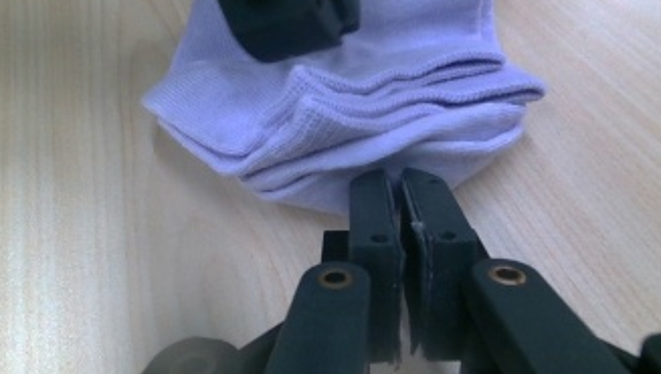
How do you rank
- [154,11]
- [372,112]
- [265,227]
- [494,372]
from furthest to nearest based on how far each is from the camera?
[154,11]
[265,227]
[372,112]
[494,372]

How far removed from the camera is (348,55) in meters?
0.124

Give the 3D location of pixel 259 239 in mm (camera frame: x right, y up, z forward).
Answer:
(-18, -14, 117)

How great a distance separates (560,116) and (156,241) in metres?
0.120

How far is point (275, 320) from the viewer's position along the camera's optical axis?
106 millimetres

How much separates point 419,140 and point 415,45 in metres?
0.046

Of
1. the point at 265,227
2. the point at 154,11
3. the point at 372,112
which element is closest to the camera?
the point at 372,112

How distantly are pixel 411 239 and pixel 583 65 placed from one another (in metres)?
0.098

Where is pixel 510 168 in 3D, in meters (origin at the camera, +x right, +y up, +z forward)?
(0.050, 0.005, 0.118)

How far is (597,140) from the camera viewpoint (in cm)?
11.9

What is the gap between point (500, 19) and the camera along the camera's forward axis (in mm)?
147

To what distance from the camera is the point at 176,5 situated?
173 mm

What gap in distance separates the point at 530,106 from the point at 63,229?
0.140 m

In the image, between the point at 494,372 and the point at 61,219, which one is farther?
the point at 61,219

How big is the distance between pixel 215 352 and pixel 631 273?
96 mm

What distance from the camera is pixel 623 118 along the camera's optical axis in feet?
0.400

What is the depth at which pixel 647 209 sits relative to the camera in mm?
107

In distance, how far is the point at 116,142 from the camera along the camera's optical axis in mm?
141

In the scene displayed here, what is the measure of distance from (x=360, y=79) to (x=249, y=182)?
33 mm

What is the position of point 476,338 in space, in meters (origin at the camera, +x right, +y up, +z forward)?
(0.023, -0.024, 0.068)

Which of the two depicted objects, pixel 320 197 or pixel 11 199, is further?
pixel 11 199

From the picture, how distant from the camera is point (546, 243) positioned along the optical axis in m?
0.106

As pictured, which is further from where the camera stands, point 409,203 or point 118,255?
point 118,255
